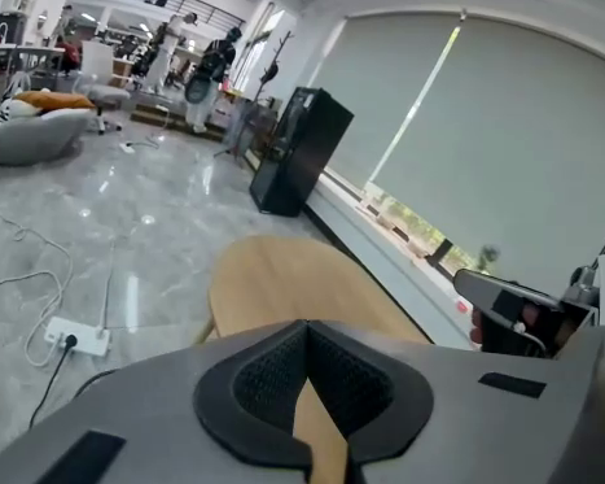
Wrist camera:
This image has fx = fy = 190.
Depth check: which is nearer the camera, the wooden tabletop at (284, 282) or point (439, 78)?
(1) point (439, 78)
(2) the wooden tabletop at (284, 282)
2
How far back from the lens is point (148, 323)?
(1) 2 ft
(2) 1 ft
1
Distance from point (350, 171) to the wooden tabletop at (284, 282)?
(1) 5 ft
(2) 10 ft
1
